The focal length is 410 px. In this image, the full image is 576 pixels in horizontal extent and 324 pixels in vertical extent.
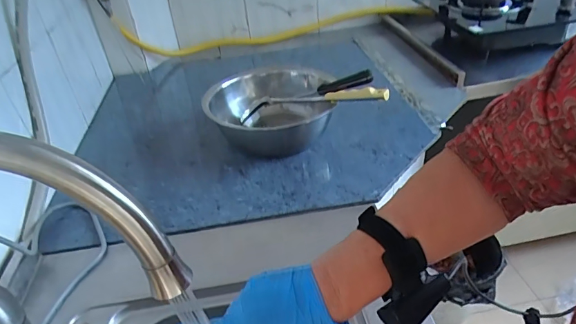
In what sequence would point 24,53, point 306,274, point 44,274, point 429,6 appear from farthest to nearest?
1. point 429,6
2. point 24,53
3. point 44,274
4. point 306,274

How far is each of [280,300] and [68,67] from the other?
0.827m

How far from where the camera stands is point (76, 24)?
3.200 ft

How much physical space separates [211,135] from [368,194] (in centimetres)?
42.0

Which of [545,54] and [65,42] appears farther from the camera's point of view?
[545,54]

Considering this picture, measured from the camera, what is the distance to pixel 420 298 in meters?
0.373

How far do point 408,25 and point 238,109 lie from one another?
0.899 metres

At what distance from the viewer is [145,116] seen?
1.027m

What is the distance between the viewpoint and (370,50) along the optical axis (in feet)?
4.356

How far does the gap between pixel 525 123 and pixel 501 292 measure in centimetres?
125.4

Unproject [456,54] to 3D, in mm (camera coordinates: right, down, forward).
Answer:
(599, -384, 1439)

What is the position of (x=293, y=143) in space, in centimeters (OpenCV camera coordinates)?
(1.0, -3.8, 80.3)

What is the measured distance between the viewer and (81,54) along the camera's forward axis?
0.998 meters

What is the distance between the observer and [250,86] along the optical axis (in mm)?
989

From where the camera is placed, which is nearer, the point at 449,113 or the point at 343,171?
the point at 343,171

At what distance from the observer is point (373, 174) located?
2.540ft

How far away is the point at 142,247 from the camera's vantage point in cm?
24.6

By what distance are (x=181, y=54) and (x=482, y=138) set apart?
47.09 inches

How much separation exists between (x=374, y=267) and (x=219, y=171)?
51.2 cm

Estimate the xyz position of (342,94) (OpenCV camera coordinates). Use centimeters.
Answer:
(10.6, -13.0, 78.5)

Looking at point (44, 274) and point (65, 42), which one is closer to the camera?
point (44, 274)

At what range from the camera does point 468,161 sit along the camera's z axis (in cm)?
36.7

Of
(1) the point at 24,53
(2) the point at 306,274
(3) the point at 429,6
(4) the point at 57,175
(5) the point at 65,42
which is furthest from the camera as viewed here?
(3) the point at 429,6
